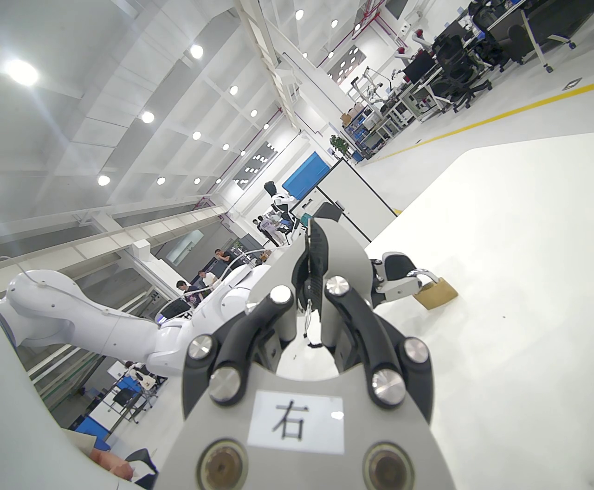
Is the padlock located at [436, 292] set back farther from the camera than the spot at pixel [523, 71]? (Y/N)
N
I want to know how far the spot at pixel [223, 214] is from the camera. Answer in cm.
about 599.8 centimeters
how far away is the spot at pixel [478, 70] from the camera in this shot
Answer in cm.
about 332.2 centimeters
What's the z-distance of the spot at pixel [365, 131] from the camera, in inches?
about 218.0 inches
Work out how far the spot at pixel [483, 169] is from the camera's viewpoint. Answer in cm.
about 42.9 centimeters
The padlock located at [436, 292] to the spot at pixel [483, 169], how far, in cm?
about 30.6 centimeters
